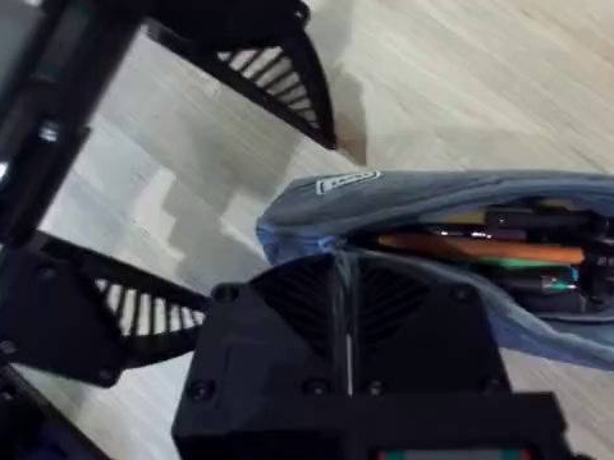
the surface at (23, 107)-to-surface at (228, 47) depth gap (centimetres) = 3
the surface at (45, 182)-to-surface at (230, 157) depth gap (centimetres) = 17
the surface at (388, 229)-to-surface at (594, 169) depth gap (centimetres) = 6
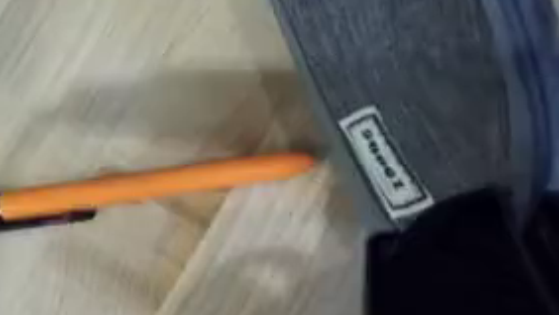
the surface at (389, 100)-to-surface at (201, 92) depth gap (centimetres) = 5
